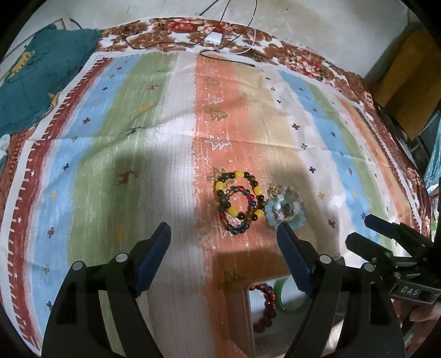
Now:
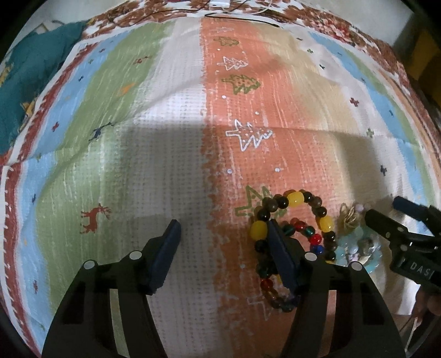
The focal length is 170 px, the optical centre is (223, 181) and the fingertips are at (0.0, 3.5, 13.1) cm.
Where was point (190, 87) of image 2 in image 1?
[187, 114]
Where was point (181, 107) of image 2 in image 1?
[181, 125]
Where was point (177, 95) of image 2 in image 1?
[180, 118]
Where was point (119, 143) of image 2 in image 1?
[147, 138]
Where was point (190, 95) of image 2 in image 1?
[187, 119]
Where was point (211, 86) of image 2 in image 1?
[199, 115]
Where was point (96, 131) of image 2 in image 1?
[132, 129]
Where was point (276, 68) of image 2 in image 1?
[240, 105]
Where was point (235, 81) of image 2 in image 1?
[213, 113]
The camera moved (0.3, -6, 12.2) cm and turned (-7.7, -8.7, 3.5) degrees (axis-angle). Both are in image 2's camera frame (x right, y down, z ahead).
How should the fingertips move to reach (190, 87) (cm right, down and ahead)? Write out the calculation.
Match in image 1: (187, 114)
Lens distortion: noticeable, but triangulation still works here
Without the rotation = (187, 114) rotated by (7.7, 8.7, -3.5) degrees = (207, 90)
Parallax in x = 207 - 190 = 17 px
Pixels from centre = 207 - 223 = -16 px
Depth = (focal length * move right - pixels from centre * move ahead) / parallax = (170 * 0.3 - (-16) * 12.2) / 17 = (51 - (-195.2)) / 17 = 246.2 / 17 = 14.5 cm
Right of the camera ~ -3.3 cm
Down from the camera ~ -9.2 cm
From the fingertips = (right, down, depth) - fingertips = (-3.3, -9.2, 14.5) - (0.0, 3.5, 13.1) = (-3.3, -12.7, 1.4) cm
Between the fingers? no
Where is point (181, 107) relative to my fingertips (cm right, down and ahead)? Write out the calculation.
Match in image 1: (181, 125)
Lens distortion: small
Without the rotation = (181, 125) rotated by (7.7, 8.7, -3.5) degrees = (202, 102)
Parallax in x = 202 - 181 = 21 px
Pixels from centre = 202 - 223 = -21 px
Depth = (focal length * move right - pixels from centre * move ahead) / parallax = (170 * 0.3 - (-21) * 12.2) / 21 = (51 - (-256.2)) / 21 = 307.2 / 21 = 14.6 cm
Right of the camera ~ -4.0 cm
Down from the camera ~ -7.0 cm
From the fingertips = (right, down, depth) - fingertips = (-4.0, -7.0, 14.6) - (0.0, 3.5, 13.1) = (-4.0, -10.5, 1.5) cm
Between the fingers? no
